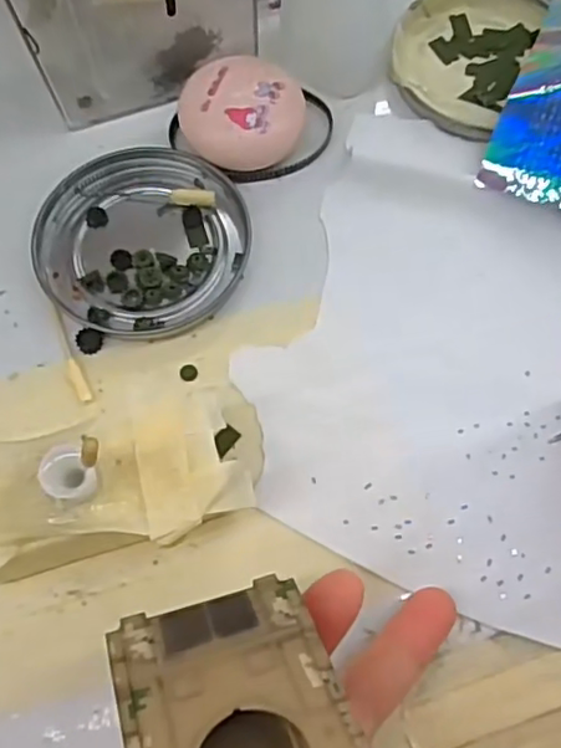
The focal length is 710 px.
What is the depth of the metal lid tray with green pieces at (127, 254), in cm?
26.9
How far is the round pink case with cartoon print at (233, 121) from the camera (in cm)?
28.0
